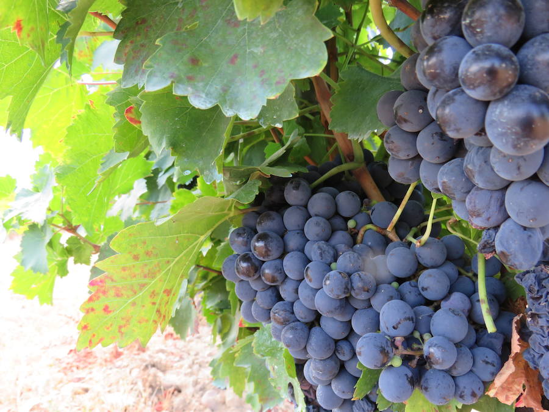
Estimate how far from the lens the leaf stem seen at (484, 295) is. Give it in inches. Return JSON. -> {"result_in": 10.0}
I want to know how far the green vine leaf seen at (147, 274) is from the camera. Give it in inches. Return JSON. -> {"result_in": 12.2}
